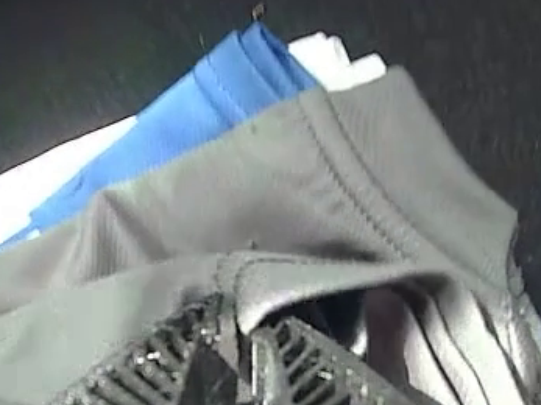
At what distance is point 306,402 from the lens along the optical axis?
10.4 centimetres

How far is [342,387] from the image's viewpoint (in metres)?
0.107

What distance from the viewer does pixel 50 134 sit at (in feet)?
0.749

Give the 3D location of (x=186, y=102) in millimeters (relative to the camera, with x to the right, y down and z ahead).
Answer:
(-21, -25, 178)

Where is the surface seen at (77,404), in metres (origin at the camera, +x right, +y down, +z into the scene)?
(-0.027, 0.029, 0.100)

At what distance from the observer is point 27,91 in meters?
0.230

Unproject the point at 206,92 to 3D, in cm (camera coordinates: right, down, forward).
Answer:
(-1.6, -2.7, 17.6)

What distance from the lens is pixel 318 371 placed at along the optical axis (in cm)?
11.1

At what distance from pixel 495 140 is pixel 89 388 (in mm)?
166

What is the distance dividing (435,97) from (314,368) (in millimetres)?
141

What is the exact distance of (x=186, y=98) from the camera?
0.178 metres

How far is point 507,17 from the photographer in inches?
9.15

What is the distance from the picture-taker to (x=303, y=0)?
0.233 metres

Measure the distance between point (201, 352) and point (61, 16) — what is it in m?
0.155

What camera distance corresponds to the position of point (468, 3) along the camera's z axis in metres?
0.233
